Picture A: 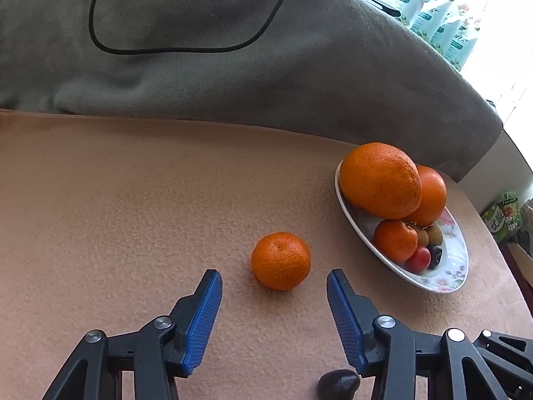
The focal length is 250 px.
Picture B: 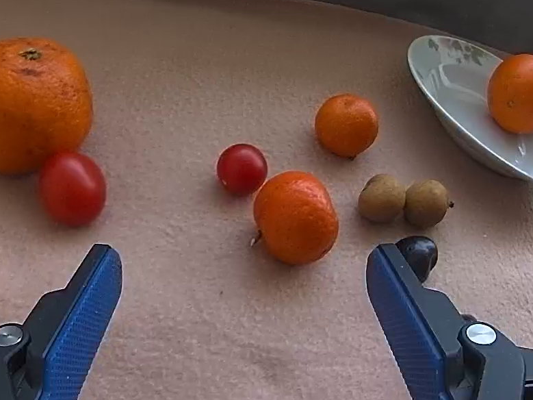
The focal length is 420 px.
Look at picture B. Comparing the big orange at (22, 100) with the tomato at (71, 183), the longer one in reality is the big orange.
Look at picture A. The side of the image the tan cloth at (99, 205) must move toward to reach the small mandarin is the right.
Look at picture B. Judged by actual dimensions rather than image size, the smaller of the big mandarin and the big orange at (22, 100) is the big mandarin.
